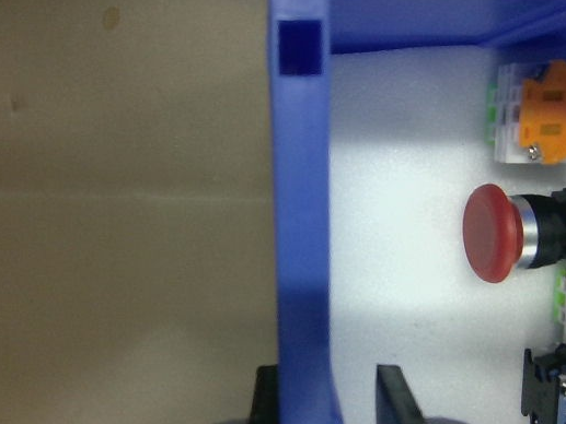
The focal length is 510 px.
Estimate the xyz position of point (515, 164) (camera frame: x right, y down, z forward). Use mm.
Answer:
(97, -20, 209)

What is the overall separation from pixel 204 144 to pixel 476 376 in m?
0.163

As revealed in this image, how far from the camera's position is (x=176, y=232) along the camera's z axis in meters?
0.240

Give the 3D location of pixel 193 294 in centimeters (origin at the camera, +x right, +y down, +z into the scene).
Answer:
(-4.3, 4.0, 24.5)

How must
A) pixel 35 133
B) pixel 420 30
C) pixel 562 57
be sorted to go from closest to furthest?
pixel 420 30
pixel 562 57
pixel 35 133

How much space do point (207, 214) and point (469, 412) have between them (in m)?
0.152

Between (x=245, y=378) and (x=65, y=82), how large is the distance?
163mm

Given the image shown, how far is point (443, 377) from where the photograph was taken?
22.8 cm

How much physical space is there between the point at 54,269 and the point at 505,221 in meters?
0.201

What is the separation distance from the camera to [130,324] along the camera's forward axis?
24.8cm

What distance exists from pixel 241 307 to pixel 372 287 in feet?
0.216

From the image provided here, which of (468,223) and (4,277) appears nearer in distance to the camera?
(468,223)

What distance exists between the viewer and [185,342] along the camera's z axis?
0.817 feet

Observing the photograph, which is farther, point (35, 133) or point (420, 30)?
point (35, 133)

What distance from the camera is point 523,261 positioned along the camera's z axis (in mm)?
189

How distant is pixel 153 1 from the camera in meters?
0.224

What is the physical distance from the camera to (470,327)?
0.733ft

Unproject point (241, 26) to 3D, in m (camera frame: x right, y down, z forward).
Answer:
(-0.018, -0.082, 0.225)

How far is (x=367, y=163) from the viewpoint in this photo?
0.211 metres

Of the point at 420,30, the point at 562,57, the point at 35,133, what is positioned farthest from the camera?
the point at 35,133

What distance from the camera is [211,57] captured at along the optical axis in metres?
0.227

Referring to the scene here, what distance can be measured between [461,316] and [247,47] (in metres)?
0.153

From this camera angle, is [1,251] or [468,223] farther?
[1,251]
